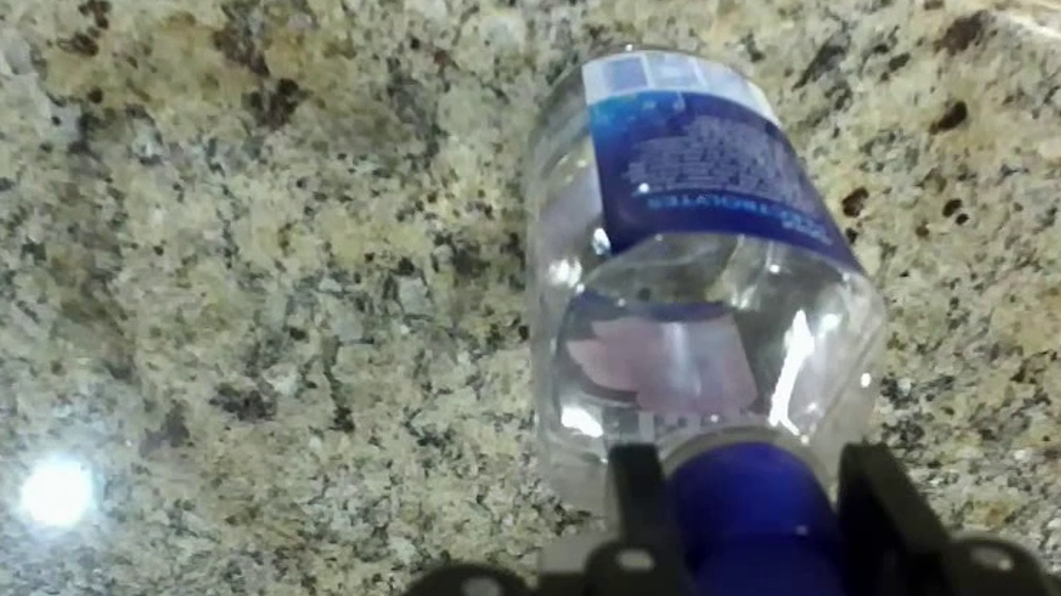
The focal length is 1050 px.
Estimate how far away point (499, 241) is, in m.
0.320
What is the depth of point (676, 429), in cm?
18.1
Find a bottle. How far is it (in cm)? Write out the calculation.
Position in the image: (706, 300)
Endpoints: (534, 357), (879, 348)
Size in pixels = sqrt((879 - 534)**2 + (357 - 348)**2) = 345 px
Physical size ~ 6.5 cm
Distance = focal length * physical size / size in pixels = 1050 * 6.5 / 345 = 19.8 cm
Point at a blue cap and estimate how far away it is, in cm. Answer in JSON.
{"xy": [750, 500], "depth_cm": 16.0}
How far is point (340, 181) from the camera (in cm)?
30.6
